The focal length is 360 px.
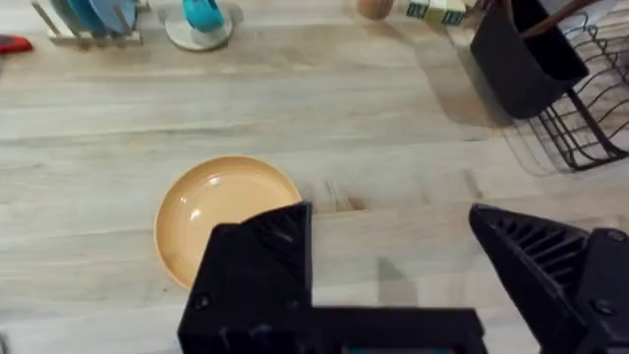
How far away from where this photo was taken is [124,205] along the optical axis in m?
0.45

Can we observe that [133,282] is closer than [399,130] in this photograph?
Yes

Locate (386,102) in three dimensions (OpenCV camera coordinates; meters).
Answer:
(0.113, -0.117, 0.538)

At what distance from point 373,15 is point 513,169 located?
0.33 meters

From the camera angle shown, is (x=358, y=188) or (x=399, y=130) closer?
(x=358, y=188)

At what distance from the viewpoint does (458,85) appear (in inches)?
22.12

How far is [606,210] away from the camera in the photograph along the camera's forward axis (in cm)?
49.5

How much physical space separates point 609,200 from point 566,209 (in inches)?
2.75

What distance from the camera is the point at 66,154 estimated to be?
1.536ft

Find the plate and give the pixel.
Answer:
(228,215)

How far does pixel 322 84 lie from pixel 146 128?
26.0 centimetres

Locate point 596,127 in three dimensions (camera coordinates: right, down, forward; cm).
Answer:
(36.3, -6.8, 45.6)

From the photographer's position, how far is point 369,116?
526 millimetres

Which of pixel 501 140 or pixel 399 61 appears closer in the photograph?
pixel 501 140

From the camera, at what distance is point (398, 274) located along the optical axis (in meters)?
0.44

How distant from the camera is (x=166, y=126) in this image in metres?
0.49

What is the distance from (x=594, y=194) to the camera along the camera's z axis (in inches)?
19.79

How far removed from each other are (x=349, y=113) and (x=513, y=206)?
26.0 centimetres
